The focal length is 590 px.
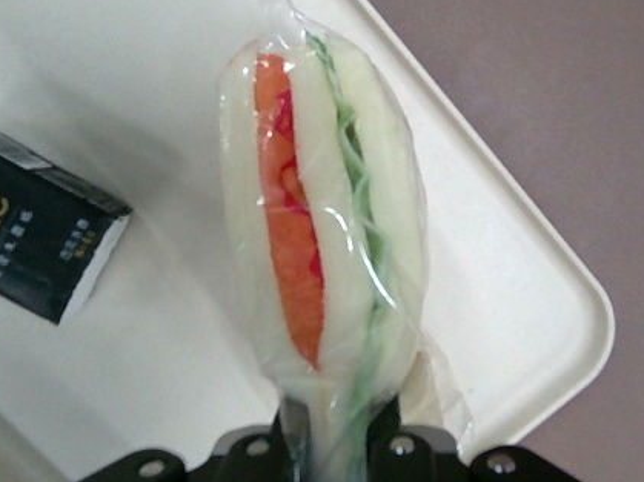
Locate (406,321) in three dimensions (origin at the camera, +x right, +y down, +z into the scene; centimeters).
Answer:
(1.9, 1.8, 13.1)

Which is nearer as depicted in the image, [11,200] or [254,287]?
[254,287]

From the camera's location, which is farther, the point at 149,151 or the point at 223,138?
the point at 149,151

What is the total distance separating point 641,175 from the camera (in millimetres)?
261

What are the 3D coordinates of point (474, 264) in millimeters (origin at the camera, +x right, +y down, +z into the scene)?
(71, 11, 271)

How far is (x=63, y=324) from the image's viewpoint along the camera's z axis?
0.940 feet

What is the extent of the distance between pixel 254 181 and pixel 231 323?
161 mm

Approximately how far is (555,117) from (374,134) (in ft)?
0.528

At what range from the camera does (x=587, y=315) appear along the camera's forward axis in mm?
272

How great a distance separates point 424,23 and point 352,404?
0.609 feet

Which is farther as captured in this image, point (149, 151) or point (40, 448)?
point (40, 448)

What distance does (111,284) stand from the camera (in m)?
0.282

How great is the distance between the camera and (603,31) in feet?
0.816

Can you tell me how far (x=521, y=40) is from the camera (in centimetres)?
25.2

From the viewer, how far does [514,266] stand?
0.270 metres

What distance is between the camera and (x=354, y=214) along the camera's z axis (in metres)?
0.128

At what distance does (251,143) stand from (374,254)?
0.037 m

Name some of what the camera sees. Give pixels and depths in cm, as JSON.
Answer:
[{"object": "cream-beige tray", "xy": [74, 9], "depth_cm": 25.9}, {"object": "sandwich", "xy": [326, 232], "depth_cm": 12.7}, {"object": "small black box", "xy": [13, 241], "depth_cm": 24.9}]
